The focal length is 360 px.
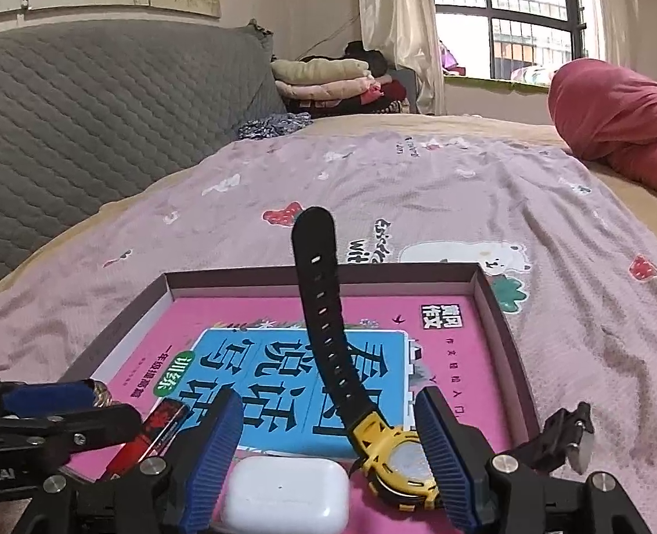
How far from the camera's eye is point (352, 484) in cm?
15.2

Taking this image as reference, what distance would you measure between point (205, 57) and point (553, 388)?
4.807 feet

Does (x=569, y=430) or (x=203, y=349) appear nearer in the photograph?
(x=569, y=430)

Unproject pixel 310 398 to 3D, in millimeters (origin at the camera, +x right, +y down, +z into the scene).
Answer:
(-11, 81, 210)

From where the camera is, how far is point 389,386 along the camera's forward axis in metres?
0.21

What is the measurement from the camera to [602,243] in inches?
13.76

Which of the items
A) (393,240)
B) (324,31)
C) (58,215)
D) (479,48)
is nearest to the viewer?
(393,240)

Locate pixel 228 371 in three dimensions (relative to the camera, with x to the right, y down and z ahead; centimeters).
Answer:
(-7.2, 7.4, 24.0)

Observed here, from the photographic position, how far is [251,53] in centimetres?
148.1

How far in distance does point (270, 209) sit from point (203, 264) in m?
0.16

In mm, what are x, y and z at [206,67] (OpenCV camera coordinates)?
(-464, -781, 1167)

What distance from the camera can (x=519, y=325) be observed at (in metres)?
0.26

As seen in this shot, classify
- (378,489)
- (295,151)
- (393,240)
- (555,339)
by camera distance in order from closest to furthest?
(378,489), (555,339), (393,240), (295,151)

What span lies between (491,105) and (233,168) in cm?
246.2

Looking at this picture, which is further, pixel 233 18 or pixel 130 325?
pixel 233 18

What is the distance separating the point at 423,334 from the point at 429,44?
8.658 ft

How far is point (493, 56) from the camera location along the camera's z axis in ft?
8.87

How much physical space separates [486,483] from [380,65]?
256.9cm

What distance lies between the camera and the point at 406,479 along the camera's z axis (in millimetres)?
135

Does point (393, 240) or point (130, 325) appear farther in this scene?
point (393, 240)

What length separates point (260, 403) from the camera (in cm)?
20.9

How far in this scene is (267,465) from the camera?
14.7cm

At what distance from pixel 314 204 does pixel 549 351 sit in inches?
15.67
